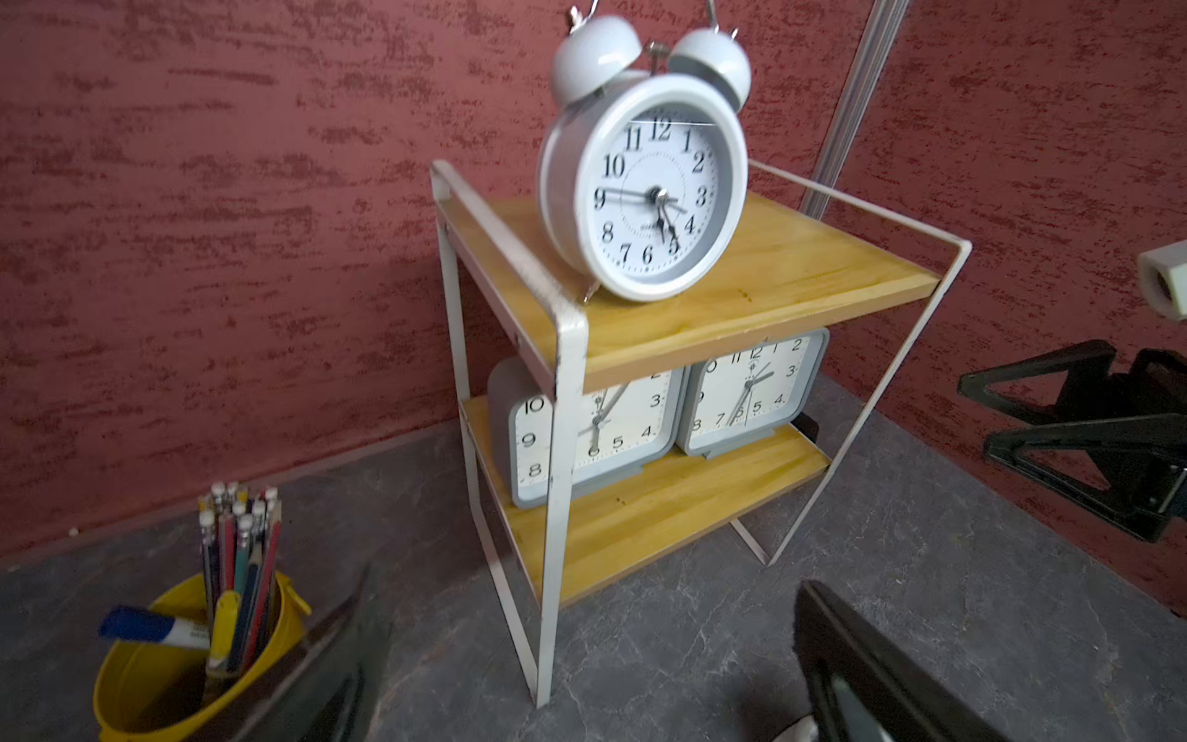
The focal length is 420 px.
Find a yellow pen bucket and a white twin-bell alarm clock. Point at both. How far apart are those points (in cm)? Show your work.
Yellow pen bucket: at (150, 676), depth ≈ 27.5 cm
White twin-bell alarm clock: at (640, 179), depth ≈ 17.2 cm
Offset in the image plane ≈ 40.9 cm
Depth offset = 27.5 - 17.2 = 10.3 cm
Straight-line distance = √(offset in the image plane² + depth offset²) = √(40.9² + 10.3²) = 42.2 cm
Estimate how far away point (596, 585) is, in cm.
27.6
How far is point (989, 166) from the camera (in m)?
0.590
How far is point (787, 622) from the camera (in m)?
0.431
